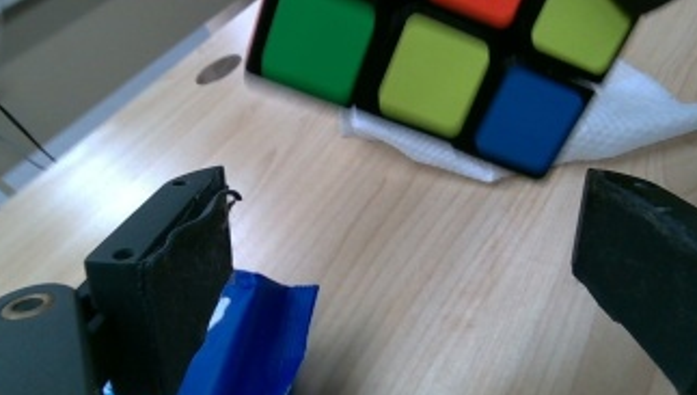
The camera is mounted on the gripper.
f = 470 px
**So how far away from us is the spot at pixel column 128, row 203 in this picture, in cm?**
From the lens, the spot at pixel column 128, row 203 is about 33 centimeters away.

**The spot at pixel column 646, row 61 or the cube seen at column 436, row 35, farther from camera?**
Checking the spot at pixel column 646, row 61 against the cube seen at column 436, row 35, the farther from the camera turns out to be the spot at pixel column 646, row 61.

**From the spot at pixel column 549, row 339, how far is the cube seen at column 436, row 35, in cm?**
The segment joining the spot at pixel column 549, row 339 and the cube seen at column 436, row 35 has a length of 12 centimeters.

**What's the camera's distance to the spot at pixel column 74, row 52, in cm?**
Relative to the camera, the spot at pixel column 74, row 52 sits at a depth of 138 centimeters.

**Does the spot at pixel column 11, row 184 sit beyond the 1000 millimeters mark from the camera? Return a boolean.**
true

